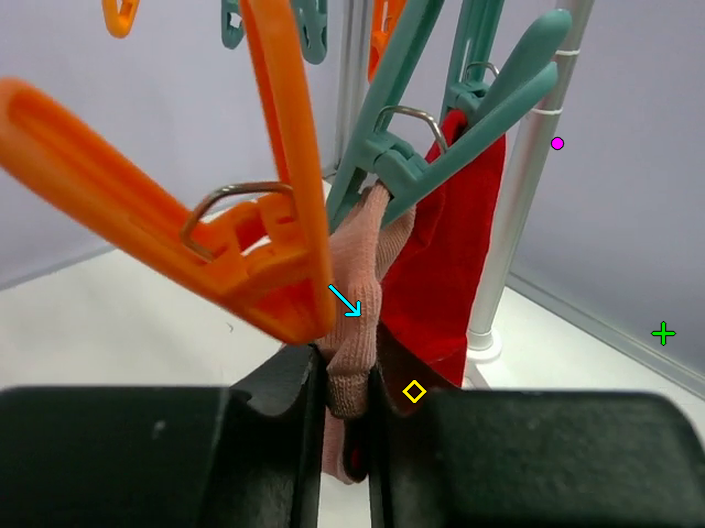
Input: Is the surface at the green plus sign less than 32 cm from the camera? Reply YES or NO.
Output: NO.
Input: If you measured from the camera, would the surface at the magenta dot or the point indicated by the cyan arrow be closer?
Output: The point indicated by the cyan arrow.
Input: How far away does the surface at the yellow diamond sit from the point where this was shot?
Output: 7.8 cm.
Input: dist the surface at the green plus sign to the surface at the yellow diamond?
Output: 57.7 cm.
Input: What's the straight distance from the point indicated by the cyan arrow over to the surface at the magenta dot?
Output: 52.1 cm.
